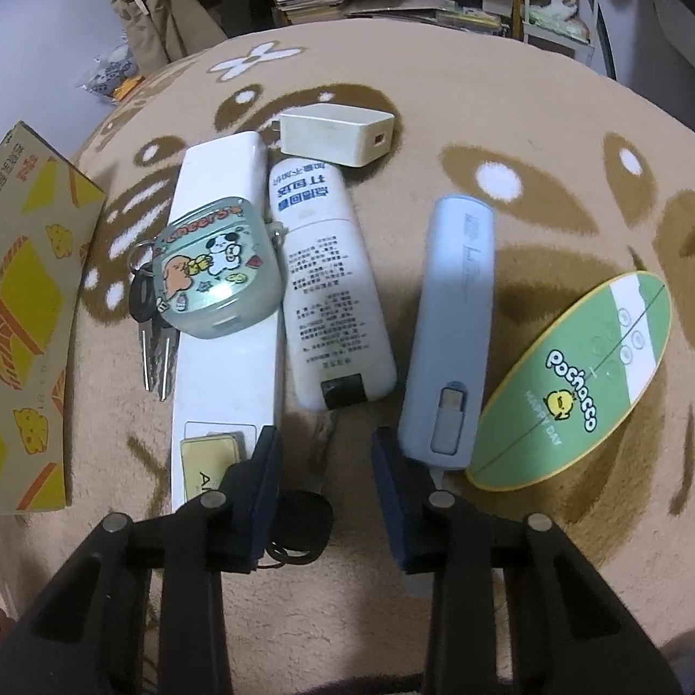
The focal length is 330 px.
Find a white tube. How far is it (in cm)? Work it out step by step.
Position in the image: (327, 262)
Opposite edges: (285, 289), (372, 271)
Apparent size = sqrt((372 - 285)^2 + (289 - 271)^2) = 89 px
Physical size: about 3.7 cm
Distance from the camera = focal length * physical size / apparent size = 330 * 3.7 / 89 = 13.7 cm
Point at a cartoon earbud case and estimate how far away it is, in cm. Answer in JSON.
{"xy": [214, 273], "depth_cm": 12.0}
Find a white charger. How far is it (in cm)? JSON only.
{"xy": [336, 136], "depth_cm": 13.5}
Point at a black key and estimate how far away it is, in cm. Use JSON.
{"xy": [300, 520], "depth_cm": 11.1}
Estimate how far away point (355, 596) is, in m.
0.11
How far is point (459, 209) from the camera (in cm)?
12.0
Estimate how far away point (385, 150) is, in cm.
15.8
